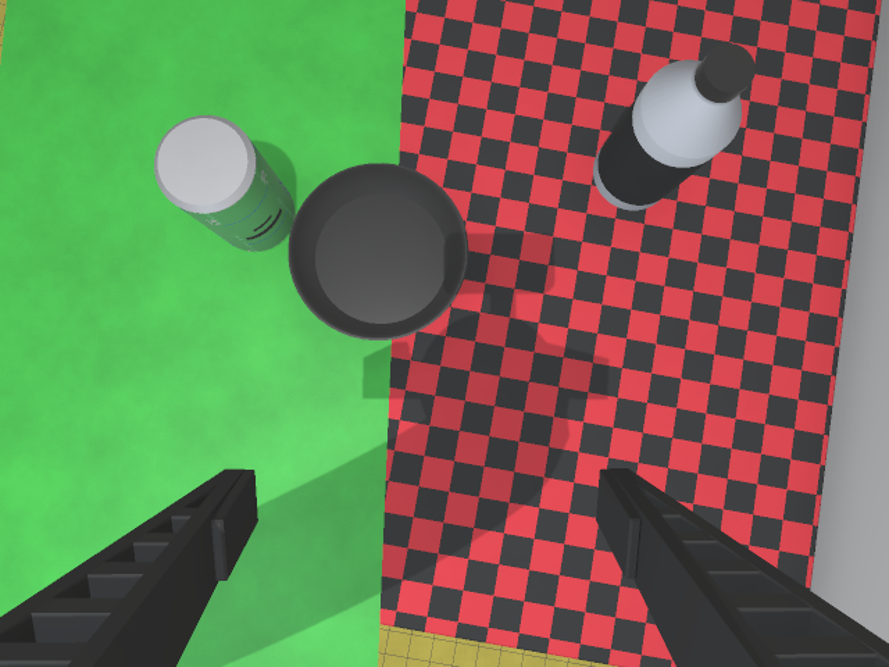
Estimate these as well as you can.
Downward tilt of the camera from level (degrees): 85°
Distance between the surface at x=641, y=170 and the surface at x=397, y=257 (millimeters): 202 millimetres
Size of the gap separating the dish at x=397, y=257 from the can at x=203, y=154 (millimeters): 8 millimetres
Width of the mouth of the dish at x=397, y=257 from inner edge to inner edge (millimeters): 140 millimetres
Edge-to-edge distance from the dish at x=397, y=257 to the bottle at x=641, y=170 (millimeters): 123 millimetres
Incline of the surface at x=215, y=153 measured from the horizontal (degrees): 0°
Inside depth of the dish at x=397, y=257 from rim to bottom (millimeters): 28 millimetres
